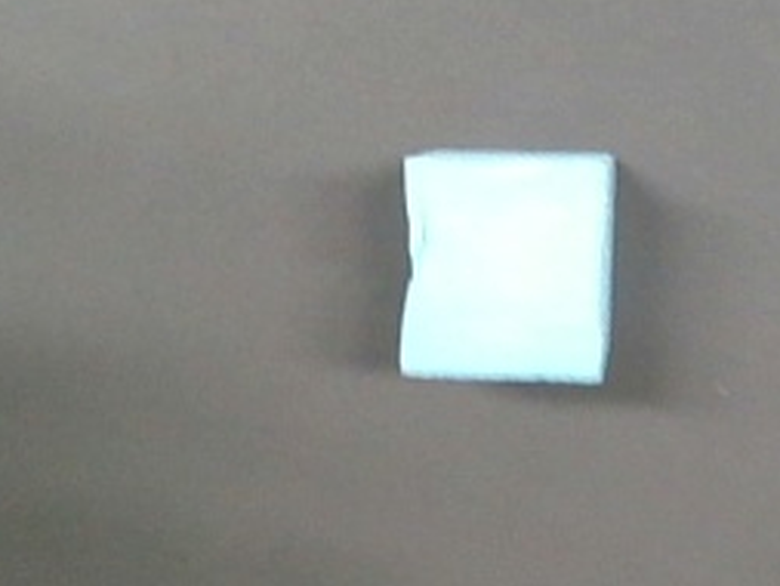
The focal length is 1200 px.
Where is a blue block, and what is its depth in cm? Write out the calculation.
Pixel: (507, 263)
Edge pixels: (505, 379), (509, 151)
Span in pixels = sqrt((509 - 505)^2 + (379 - 151)^2) = 228 px
True span ≈ 7.0 cm
Depth = focal length * true span / span in pixels = 1200 * 7.0 / 228 = 36.8 cm
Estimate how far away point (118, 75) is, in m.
0.386
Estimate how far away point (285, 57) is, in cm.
38.0
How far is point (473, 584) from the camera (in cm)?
41.4
